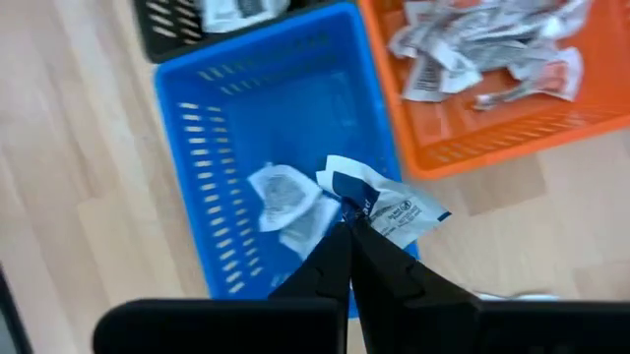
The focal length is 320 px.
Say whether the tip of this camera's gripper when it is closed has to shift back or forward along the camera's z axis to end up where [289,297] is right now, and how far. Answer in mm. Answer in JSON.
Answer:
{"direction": "back", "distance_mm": 52}

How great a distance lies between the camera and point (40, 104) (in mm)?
248

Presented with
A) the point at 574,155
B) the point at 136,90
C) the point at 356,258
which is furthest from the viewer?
the point at 136,90

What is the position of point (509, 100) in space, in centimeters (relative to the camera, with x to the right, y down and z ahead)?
(11.2, -4.5, 18.3)

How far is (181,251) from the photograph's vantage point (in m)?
0.24

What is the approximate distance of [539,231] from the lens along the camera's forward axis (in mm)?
194

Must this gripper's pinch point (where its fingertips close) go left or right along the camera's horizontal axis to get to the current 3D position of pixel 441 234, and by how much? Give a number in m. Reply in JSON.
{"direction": "right", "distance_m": 0.070}

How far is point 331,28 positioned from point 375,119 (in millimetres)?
52

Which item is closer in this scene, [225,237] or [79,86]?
[225,237]

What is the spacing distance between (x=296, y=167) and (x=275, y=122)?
34 millimetres

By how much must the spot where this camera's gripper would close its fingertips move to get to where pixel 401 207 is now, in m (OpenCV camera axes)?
(0.018, -0.008, 0.000)

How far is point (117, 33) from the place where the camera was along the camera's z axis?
231 mm

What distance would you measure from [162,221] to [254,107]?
4.35 inches

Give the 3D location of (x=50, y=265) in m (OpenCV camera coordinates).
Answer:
(-0.219, 0.072, 0.259)

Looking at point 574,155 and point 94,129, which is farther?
point 94,129

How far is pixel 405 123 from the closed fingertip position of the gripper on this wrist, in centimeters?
6.8

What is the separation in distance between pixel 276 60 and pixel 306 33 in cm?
2.7

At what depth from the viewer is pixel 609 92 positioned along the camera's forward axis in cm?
17.9

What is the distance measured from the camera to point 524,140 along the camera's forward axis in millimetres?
151

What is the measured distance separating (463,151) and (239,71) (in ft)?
0.43

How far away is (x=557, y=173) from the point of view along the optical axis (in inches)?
7.46

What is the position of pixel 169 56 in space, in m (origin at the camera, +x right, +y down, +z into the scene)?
(-0.078, -0.065, 0.168)

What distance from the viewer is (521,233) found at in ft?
0.64

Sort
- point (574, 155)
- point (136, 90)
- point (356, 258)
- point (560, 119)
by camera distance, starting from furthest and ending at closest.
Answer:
point (136, 90), point (574, 155), point (560, 119), point (356, 258)

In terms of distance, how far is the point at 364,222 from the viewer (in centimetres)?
10.1

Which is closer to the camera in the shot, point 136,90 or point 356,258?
point 356,258

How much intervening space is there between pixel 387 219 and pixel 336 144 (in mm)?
106
